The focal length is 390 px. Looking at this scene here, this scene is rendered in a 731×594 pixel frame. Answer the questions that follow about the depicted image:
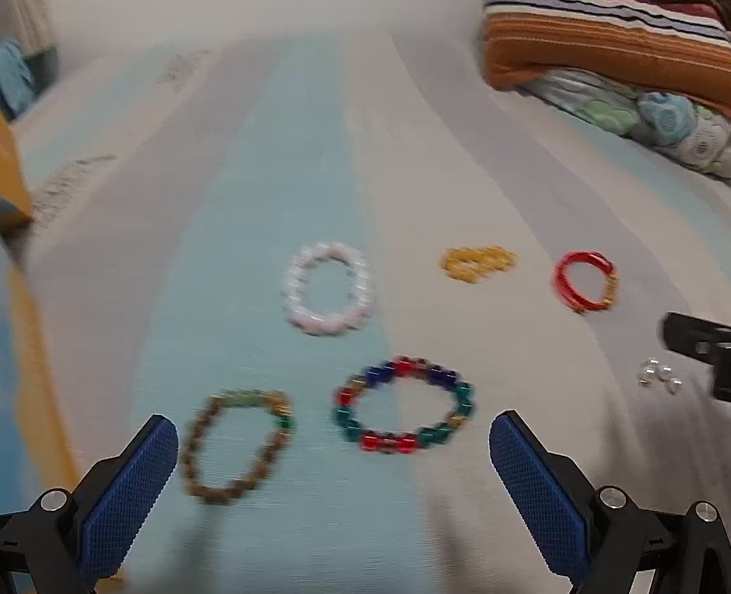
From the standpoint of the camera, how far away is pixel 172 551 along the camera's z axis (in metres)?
0.132

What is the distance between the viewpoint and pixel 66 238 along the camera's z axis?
0.286 metres

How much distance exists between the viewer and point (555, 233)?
32.2cm

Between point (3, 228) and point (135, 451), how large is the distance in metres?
0.398

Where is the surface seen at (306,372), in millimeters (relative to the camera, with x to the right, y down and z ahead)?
(-32, 41, 205)

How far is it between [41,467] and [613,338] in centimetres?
34.3

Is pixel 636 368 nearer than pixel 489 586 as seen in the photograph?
No

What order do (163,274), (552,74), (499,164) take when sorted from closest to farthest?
1. (163,274)
2. (499,164)
3. (552,74)

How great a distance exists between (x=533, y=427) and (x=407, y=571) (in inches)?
3.97

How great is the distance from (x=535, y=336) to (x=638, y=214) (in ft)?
0.969

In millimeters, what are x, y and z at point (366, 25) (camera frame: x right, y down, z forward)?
(20, -779, 922)

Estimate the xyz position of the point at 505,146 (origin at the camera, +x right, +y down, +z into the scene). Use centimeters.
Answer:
(19.2, -20.4, 47.7)

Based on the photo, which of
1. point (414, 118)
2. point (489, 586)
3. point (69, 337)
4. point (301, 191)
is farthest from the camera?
point (414, 118)

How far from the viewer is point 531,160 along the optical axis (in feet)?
1.479

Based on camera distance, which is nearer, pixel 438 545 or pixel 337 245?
pixel 438 545

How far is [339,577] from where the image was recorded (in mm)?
135

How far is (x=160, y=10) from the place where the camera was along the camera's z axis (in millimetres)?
777

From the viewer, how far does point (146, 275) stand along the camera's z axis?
25.2 cm

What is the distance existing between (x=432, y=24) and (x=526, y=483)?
1208 mm

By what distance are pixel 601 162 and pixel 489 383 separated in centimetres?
48.8

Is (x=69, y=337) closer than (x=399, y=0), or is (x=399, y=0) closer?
(x=69, y=337)

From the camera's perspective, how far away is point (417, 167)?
15.66 inches

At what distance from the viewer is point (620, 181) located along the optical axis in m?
0.454
